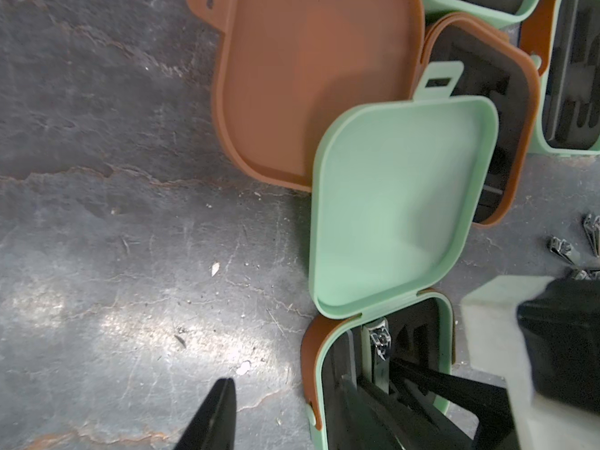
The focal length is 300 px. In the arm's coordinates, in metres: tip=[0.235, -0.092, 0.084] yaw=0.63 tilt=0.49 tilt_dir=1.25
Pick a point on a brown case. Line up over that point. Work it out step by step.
Brown case: pixel (314, 73)
Where the gripper would land: (226, 303)
Offset right in the picture ≈ 0.036 m
Offset up in the picture ≈ 0.104 m
Picture right, in the arm's axes = (cos(yaw), sin(yaw)) = (cos(0.63), sin(0.63)) = (0.808, 0.589)
Picture up, in the arm's axes = (-sin(yaw), cos(yaw)) = (-0.589, 0.808)
Move = offset right × picture right + offset up × picture up = 0.036 × (0.808, 0.589) + 0.104 × (-0.589, 0.808) = (-0.032, 0.105) m
New position = tip + move = (0.235, -0.092) + (-0.032, 0.105) = (0.203, 0.013) m
Distance to move = √((-0.032)² + 0.105²) = 0.110 m
Lined up to begin with (within 0.02 m)? 0.110 ≥ 0.02, so no
